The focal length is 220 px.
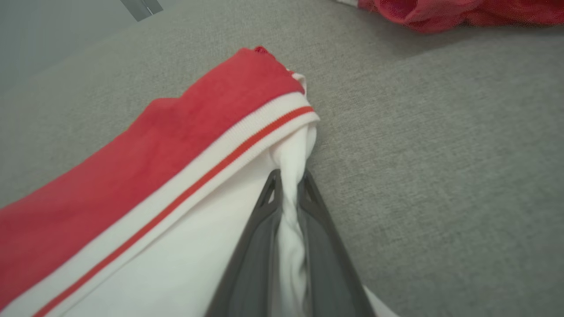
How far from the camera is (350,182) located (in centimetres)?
9.8

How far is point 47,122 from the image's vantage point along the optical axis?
0.181 meters

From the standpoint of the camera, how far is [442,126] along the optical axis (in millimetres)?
101

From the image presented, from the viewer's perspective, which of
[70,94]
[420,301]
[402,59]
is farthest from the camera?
[70,94]

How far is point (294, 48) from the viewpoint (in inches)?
5.79

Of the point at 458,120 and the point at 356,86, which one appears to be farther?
the point at 356,86

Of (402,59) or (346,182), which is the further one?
(402,59)

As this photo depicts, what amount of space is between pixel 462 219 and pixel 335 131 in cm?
6.3

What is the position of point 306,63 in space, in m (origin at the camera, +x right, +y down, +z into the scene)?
(0.015, -0.059, 0.138)

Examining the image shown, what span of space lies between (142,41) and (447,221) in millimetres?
280

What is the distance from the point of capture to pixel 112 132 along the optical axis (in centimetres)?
15.0

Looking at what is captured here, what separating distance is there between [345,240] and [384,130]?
0.181 ft

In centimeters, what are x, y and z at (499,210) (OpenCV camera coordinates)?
(8.4, 2.1, 8.2)

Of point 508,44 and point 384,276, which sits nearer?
point 384,276

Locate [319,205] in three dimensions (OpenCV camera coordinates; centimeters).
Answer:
(1.3, 1.7, 7.8)

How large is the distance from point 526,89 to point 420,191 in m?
0.078

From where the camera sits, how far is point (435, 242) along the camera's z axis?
3.22 inches

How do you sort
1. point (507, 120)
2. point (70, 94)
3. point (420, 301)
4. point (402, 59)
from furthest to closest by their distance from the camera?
point (70, 94) > point (402, 59) > point (507, 120) > point (420, 301)

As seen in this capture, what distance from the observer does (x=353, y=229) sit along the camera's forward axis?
0.090 metres

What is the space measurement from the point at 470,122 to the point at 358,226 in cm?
7.2

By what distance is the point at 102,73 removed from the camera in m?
0.200

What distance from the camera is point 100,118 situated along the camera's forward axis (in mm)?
162

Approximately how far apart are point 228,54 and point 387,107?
0.385 feet
